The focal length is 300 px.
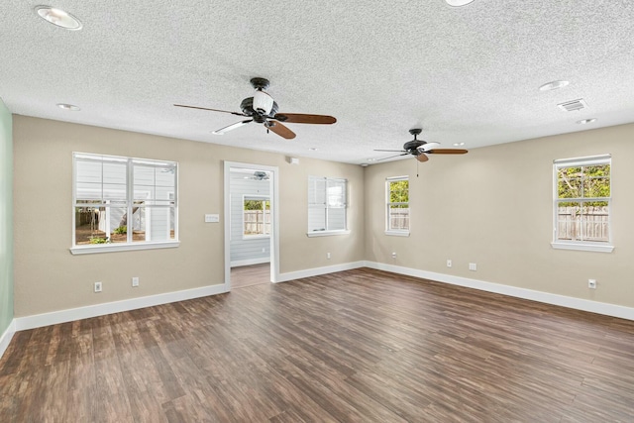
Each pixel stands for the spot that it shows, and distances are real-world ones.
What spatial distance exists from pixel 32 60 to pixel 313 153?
430 centimetres

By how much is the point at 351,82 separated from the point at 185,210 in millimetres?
3512

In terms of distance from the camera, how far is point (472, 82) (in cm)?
273

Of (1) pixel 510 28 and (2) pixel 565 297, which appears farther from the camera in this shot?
(2) pixel 565 297

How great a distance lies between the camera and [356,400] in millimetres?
2285

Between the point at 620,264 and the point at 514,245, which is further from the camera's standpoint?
the point at 514,245

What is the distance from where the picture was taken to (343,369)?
9.03 ft

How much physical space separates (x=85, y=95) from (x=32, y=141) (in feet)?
4.69

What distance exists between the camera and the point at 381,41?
6.75 ft

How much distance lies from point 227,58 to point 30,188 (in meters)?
3.36

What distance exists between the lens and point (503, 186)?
5234mm

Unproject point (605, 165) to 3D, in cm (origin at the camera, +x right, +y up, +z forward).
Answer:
(416, 66, 432)

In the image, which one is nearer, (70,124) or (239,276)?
(70,124)

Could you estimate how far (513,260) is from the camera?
512cm

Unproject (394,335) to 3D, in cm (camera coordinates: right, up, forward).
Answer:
(91, -144, 349)

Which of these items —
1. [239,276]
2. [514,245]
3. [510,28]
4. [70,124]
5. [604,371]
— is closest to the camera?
[510,28]

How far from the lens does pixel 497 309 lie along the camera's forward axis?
4398mm

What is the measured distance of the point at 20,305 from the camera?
3.67 meters

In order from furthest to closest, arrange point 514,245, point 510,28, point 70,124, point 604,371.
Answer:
point 514,245, point 70,124, point 604,371, point 510,28

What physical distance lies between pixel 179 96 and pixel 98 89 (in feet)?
2.41

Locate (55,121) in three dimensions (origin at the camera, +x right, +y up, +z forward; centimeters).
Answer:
(-340, 118, 391)

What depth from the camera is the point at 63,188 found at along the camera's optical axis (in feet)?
13.0

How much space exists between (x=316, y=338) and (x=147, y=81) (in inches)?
123
